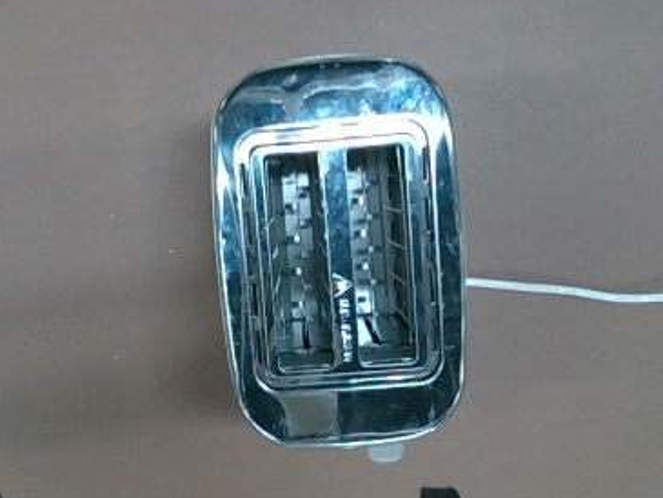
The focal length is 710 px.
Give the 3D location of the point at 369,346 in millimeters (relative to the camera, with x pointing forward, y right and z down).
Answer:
(481, 25, 66)

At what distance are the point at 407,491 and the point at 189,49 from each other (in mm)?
440

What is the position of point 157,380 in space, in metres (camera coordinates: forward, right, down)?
(0.627, -0.159, 0.120)

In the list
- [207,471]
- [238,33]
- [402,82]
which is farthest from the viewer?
[207,471]

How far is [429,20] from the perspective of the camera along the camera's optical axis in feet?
1.99

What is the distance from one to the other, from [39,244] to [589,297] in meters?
0.49

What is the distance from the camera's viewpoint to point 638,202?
63.2 centimetres

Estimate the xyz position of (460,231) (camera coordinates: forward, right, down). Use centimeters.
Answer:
(45.2, 8.0, -1.1)

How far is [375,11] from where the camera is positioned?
0.60 meters

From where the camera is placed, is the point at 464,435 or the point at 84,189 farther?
the point at 464,435

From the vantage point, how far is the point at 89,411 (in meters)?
0.63

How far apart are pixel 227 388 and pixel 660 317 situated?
0.39m

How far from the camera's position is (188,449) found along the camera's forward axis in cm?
63.5

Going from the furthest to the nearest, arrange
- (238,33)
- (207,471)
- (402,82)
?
1. (207,471)
2. (238,33)
3. (402,82)

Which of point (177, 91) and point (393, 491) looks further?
point (393, 491)

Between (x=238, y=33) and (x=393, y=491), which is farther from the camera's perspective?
(x=393, y=491)

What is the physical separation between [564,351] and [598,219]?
0.393ft

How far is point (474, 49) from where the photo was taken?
2.004 feet

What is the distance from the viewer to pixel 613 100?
0.62 m

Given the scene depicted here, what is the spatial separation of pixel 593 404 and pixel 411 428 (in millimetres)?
263

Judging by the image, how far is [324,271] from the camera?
0.46 meters

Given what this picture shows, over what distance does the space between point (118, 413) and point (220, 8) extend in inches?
14.66

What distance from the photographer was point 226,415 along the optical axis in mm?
633
